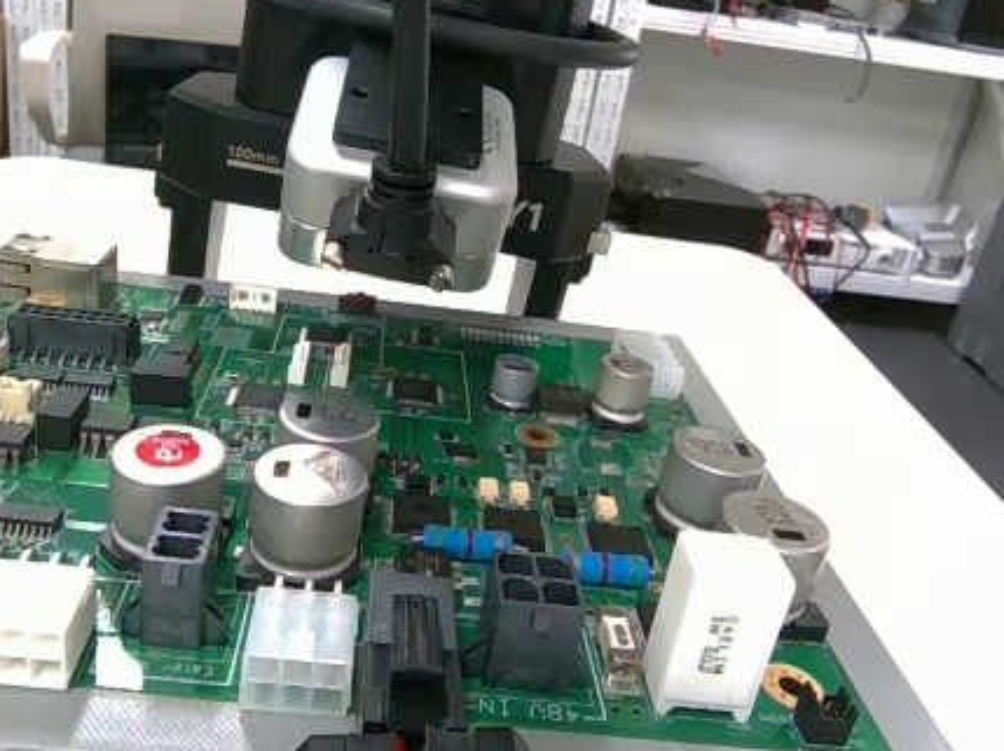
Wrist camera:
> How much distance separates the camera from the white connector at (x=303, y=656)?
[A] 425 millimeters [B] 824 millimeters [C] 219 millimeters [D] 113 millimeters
[D]
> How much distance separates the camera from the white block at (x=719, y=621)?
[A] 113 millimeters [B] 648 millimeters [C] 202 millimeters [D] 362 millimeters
[A]
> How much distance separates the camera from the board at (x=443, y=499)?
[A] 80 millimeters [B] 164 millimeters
[B]
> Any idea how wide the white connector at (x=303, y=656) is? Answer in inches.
0.5 inches
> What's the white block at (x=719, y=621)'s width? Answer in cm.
1.5 centimeters
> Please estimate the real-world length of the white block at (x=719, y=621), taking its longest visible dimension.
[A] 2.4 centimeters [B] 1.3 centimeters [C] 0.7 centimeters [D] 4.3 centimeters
[A]
